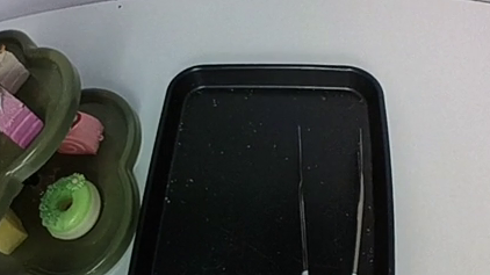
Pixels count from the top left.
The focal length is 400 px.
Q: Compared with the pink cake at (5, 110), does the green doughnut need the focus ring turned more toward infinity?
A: Yes.
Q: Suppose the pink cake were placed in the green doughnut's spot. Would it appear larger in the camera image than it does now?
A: No.
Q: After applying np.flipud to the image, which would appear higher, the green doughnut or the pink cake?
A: The green doughnut.
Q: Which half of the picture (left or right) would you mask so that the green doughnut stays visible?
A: Right.
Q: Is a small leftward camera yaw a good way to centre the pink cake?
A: Yes.
